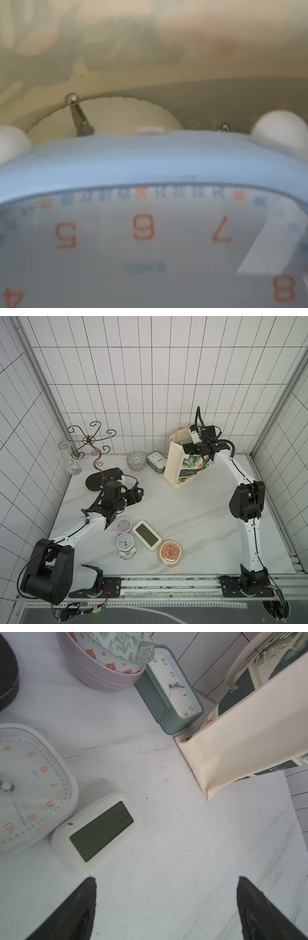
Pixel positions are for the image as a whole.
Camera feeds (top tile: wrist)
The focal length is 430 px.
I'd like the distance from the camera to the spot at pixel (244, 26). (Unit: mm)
The depth is 141 mm.
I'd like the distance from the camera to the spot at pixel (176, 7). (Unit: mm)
The depth is 133 mm.
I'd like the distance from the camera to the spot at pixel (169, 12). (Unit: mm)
The depth is 135 mm.
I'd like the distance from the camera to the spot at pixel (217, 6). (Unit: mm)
The depth is 133 mm.
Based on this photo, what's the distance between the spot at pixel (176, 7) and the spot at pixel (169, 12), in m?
I'd say 0.003 m.
